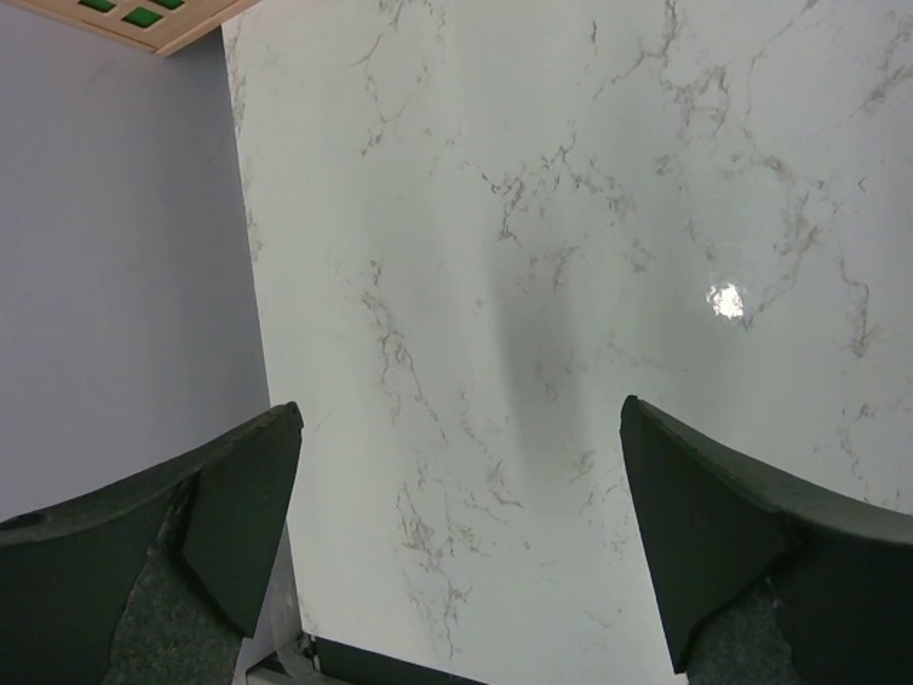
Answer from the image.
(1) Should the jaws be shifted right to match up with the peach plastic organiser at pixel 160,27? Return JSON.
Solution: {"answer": false}
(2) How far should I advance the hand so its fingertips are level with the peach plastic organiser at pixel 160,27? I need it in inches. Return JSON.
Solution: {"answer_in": 10.0}
